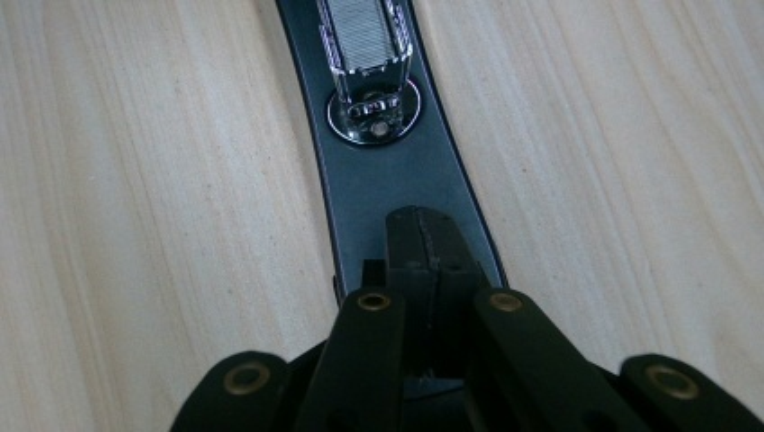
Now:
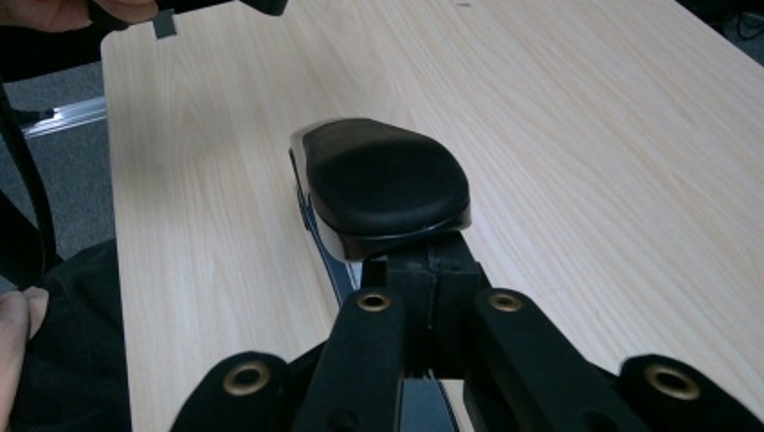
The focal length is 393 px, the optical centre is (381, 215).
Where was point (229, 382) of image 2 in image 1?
on the gripper
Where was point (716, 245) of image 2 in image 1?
out of view
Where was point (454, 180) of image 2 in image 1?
moved
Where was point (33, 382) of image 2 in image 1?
out of view
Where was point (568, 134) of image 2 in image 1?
out of view
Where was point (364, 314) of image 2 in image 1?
on the gripper
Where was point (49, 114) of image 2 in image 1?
out of view
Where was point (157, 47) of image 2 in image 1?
out of view
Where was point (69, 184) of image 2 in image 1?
out of view
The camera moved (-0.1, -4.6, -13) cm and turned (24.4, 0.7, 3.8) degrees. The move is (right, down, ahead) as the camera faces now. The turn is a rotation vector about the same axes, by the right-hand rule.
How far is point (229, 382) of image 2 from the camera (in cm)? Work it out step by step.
In image 1: it moves with the camera, so can't triangulate
Depth ≈ 5.7 cm
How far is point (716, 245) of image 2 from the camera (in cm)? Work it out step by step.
In image 1: out of view, so can't triangulate
Depth ≈ 28.8 cm
